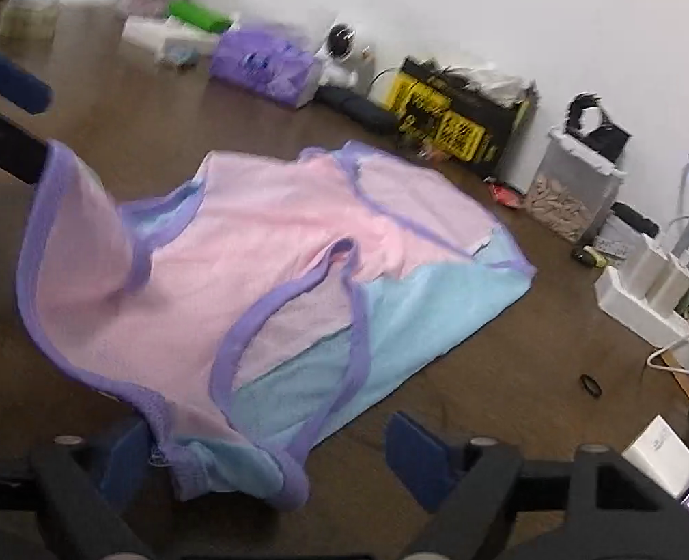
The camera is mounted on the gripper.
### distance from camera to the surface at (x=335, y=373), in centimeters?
about 25.6 cm

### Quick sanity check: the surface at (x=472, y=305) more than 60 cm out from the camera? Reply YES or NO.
NO

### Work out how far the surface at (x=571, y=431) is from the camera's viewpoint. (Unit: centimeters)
about 29.6 cm

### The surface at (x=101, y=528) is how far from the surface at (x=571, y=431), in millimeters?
about 306 mm

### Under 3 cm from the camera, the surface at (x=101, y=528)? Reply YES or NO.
NO

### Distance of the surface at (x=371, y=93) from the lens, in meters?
about 0.817 m

